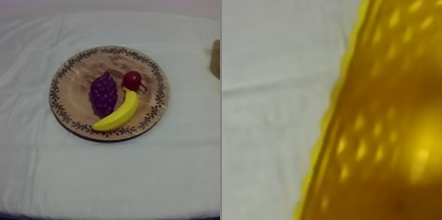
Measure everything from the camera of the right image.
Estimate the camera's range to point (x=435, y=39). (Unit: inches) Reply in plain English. 11.4 in from the camera.
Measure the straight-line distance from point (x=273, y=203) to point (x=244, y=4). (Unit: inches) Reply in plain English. It comes to 6.1 in.
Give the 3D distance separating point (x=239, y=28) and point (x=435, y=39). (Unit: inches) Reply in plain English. About 6.1 in, straight-line.
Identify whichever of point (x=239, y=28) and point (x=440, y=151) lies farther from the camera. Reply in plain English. My answer is point (x=239, y=28).
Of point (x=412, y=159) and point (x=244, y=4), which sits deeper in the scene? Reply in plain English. Point (x=244, y=4), it's more distant.
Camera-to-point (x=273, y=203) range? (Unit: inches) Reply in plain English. Roughly 12.9 in.
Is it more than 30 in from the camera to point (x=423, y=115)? Nope
